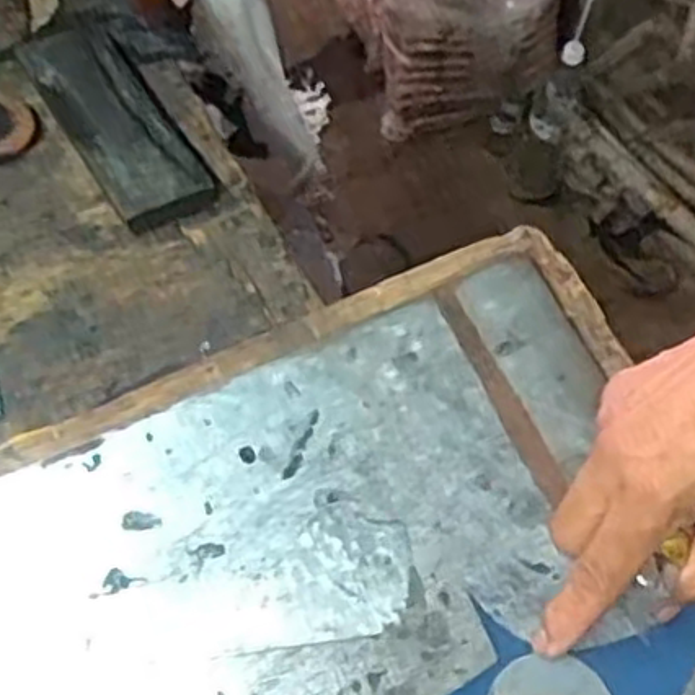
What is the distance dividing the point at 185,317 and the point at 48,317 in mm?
69

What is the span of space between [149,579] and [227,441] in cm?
6.8

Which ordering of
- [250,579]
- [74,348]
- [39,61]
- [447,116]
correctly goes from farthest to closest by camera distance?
[447,116]
[39,61]
[74,348]
[250,579]

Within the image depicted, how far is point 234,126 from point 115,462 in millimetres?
647

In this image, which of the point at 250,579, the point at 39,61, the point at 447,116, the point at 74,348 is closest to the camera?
the point at 250,579

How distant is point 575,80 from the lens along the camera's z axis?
5.459ft

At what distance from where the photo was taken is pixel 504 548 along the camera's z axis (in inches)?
16.27

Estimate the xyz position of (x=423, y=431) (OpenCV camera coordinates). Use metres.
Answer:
(0.035, 0.039, 0.442)

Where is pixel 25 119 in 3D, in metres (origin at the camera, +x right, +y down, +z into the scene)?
(-0.179, -0.127, 0.586)

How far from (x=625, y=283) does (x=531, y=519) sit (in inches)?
50.91

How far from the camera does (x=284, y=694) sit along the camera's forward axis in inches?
15.43

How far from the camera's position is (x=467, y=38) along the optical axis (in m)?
1.646

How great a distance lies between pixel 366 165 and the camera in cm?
177.1

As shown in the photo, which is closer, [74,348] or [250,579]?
[250,579]

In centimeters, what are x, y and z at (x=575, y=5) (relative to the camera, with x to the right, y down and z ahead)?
(39.5, -58.6, 168.3)

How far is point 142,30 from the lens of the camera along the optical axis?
2.100ft

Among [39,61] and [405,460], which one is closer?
[405,460]

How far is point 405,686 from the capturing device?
38.9 cm

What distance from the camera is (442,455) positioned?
43.5cm

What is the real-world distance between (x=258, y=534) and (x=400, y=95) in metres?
1.392

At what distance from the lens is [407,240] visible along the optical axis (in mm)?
1673

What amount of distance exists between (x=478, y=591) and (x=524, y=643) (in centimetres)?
2.9

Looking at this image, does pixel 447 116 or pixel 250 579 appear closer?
pixel 250 579
